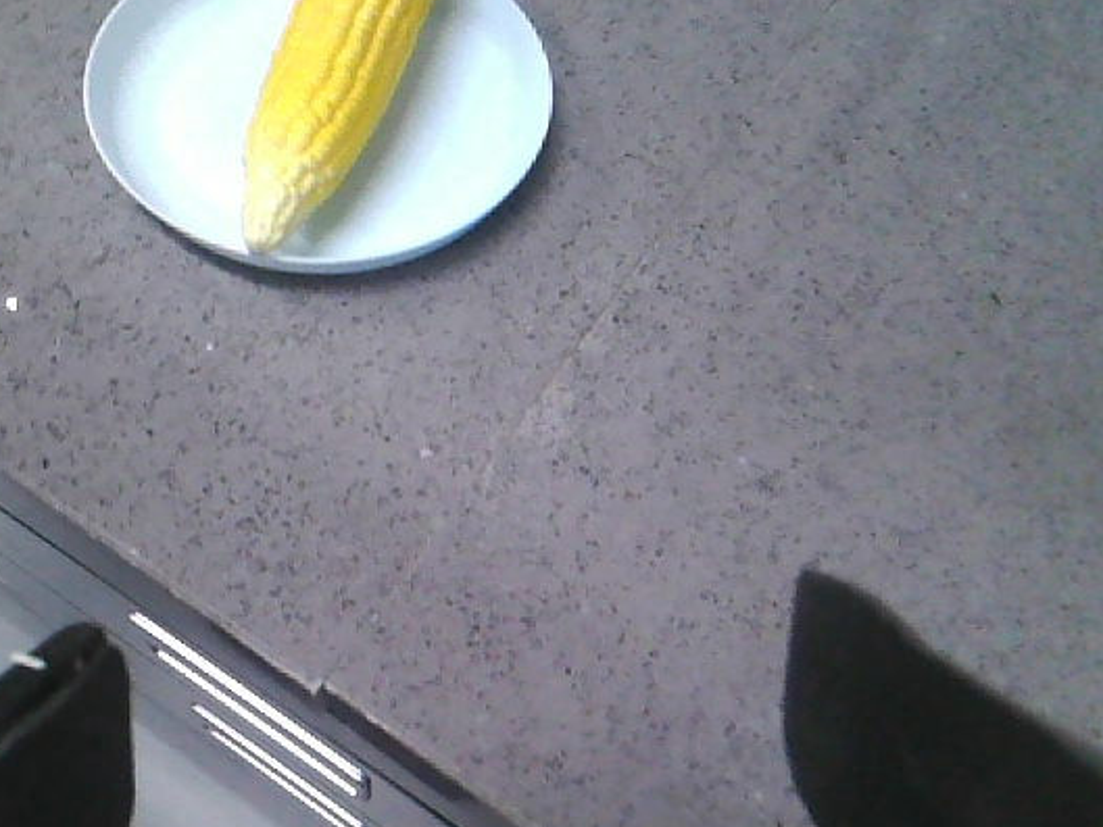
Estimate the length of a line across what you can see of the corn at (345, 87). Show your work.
True size ~ 4.5 cm
Endpoints: (274, 57), (387, 106)
Size in the image = sqrt((387 - 274)**2 + (106 - 57)**2) = 123 px
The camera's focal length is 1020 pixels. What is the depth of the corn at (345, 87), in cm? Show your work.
Distance from the camera = focal length * true size / size in the image = 1020 * 4.5 / 123 = 37.3 cm
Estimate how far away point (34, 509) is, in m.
0.363
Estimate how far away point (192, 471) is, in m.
0.347
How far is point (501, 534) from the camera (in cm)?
34.5
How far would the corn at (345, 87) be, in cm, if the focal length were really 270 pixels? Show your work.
Distance from the camera = focal length * true size / size in the image = 270 * 4.5 / 123 = 9.9 cm
